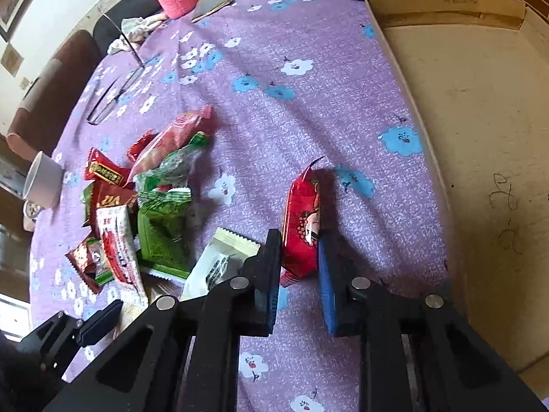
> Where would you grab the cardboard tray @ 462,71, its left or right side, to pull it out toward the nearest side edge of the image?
right
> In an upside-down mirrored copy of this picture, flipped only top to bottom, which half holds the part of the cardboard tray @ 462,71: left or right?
right
